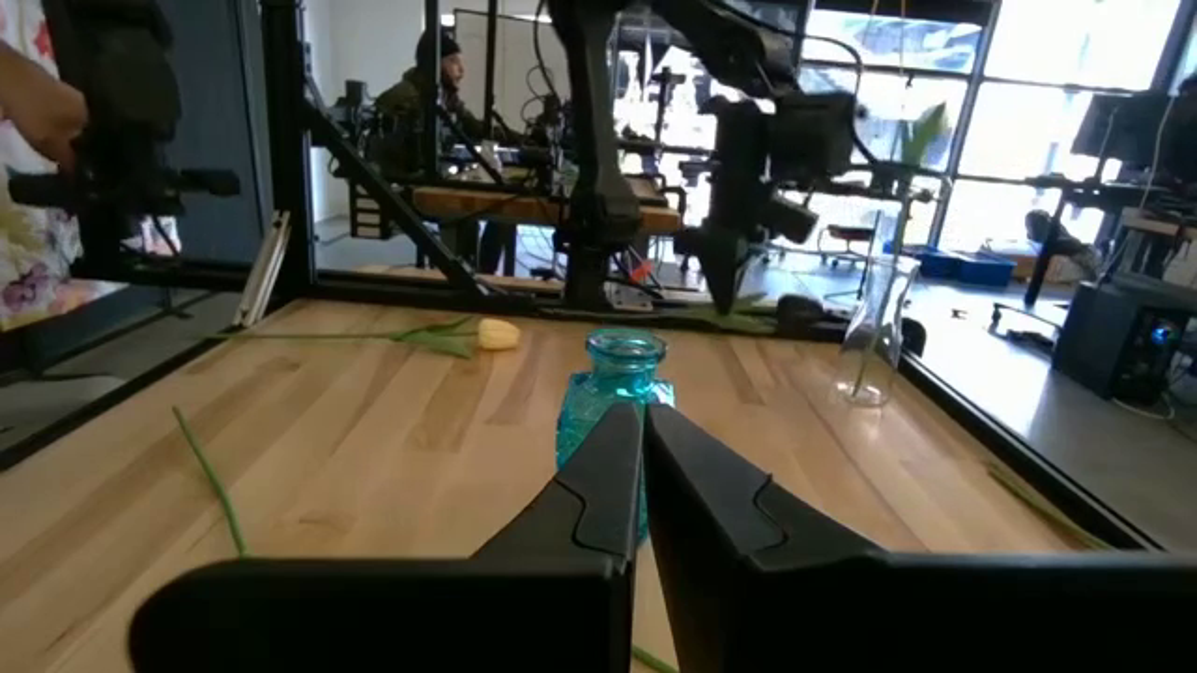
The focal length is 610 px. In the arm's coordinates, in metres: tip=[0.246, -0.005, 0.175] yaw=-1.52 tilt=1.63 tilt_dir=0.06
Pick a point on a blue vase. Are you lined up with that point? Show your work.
Blue vase: pixel (625, 352)
Spot straight below the gripper: below the picture
Gap right in the picture ≈ 0.012 m
Gap up in the picture ≈ 0.219 m
Picture right, in the arm's axes = (cos(yaw), sin(yaw)) = (cos(-1.52), sin(-1.52)) = (0.051, -0.999)
Picture up, in the arm's axes = (-sin(yaw), cos(yaw)) = (0.999, 0.051)
Move = gap right × picture right + gap up × picture up = 0.012 × (0.051, -0.999) + 0.219 × (0.999, 0.051) = (0.219, -0.001) m
New position = tip + move = (0.246, -0.005) + (0.219, -0.001) = (0.465, -0.006) m
Length of the move = √(0.219² + (-0.001)²) = 0.219 m
Lined up (within 0.02 m)? 0.219 ≥ 0.02, so no
